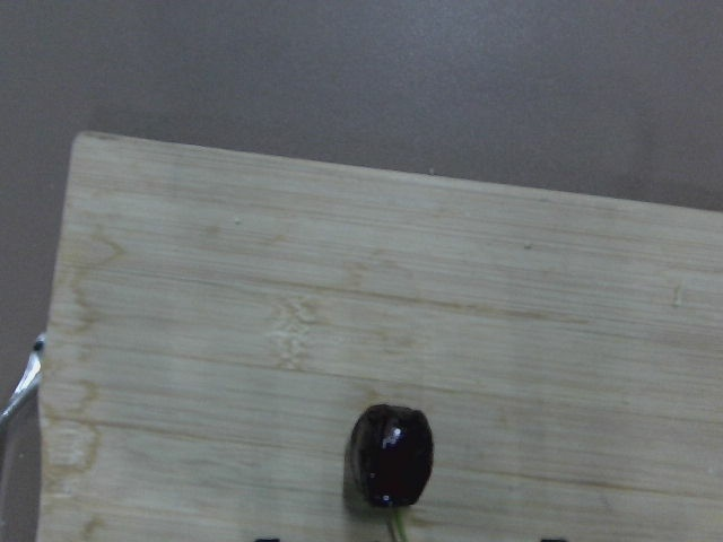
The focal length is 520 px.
Let me know the depth of pixel (x=42, y=219).
17.1 cm
Give me the direct distance from pixel (x=681, y=477) to pixel (x=552, y=344).
5.5 cm
how far apart pixel (x=442, y=409) and pixel (x=662, y=158)
11.2 cm
Let me check the distance from pixel (x=12, y=107) to pixel (x=186, y=203).
7.3 cm
